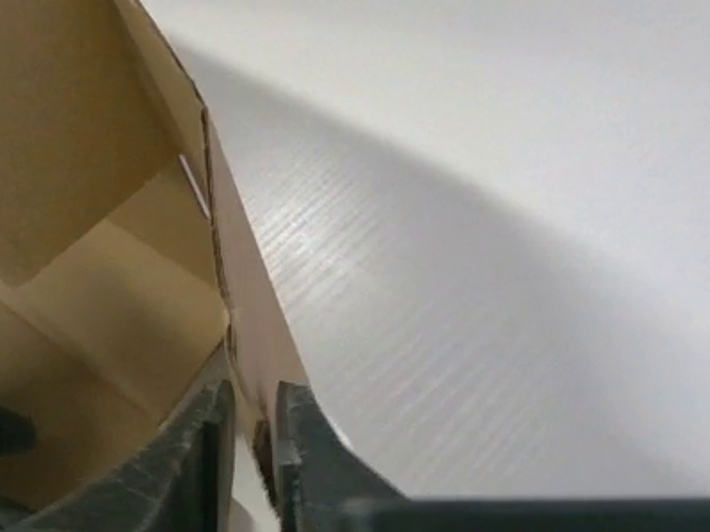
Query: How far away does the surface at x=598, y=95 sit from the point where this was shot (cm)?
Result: ~35.0cm.
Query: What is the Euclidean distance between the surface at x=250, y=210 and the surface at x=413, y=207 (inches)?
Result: ~2.8in.
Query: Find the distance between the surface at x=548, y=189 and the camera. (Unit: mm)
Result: ~331mm.
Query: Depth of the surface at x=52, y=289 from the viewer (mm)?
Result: ~329mm.
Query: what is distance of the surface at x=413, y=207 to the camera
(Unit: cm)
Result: ~33.3cm.
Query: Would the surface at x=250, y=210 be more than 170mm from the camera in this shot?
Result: Yep.
